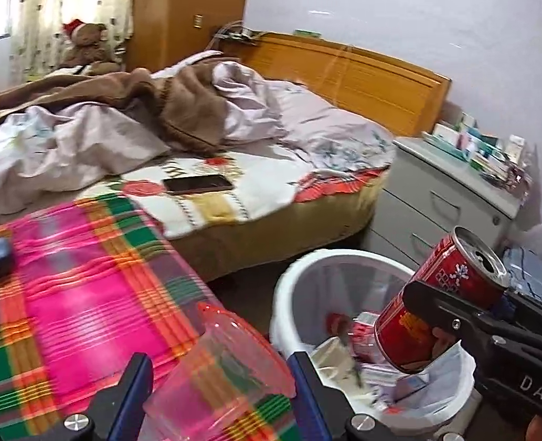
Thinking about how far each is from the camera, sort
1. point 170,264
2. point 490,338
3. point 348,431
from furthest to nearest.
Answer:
point 170,264 > point 490,338 > point 348,431

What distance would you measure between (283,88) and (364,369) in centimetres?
130.8

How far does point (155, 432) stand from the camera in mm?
171

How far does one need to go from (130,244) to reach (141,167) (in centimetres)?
49.7

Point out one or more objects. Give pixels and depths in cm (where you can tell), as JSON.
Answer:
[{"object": "clear plastic cup", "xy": [223, 377]}, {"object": "plaid cloth", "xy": [12, 387], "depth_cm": 15.9}, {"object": "phone", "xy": [197, 184], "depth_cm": 73.7}, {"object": "wooden headboard", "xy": [354, 77], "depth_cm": 129.8}, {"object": "bin", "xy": [290, 282], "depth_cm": 32.9}, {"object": "brown blanket", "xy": [129, 98], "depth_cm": 74.6}]

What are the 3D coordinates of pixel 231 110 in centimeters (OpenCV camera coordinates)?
(-11.3, -34.8, 96.9)

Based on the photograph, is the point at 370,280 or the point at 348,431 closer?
the point at 348,431

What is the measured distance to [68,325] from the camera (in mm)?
224

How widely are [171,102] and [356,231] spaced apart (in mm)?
653

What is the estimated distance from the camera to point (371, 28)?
126.5cm

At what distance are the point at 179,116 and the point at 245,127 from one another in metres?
0.20

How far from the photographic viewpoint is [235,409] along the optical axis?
91 millimetres

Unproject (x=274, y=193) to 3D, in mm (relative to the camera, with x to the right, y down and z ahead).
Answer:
(10, -64, 775)

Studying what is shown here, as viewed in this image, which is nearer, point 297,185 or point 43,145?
point 43,145

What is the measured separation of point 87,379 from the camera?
189 mm

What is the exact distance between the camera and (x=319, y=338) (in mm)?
398

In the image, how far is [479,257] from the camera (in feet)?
0.51

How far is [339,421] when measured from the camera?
0.244 feet
